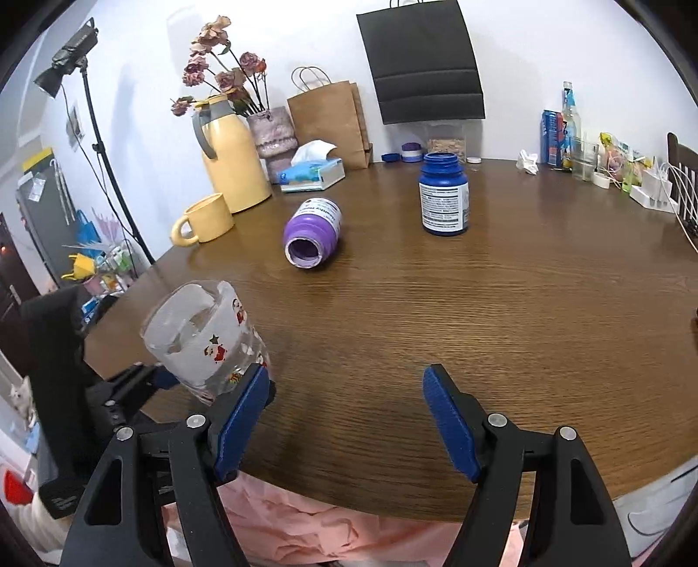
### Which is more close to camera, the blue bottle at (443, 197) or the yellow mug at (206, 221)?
blue bottle

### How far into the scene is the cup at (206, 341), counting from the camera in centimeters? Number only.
12.8

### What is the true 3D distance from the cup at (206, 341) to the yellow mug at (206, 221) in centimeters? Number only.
44.1

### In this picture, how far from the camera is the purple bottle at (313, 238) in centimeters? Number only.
27.9

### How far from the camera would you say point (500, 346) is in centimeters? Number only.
18.0

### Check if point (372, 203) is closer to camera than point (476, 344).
Nope.

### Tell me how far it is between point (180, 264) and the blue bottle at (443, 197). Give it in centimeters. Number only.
46.6

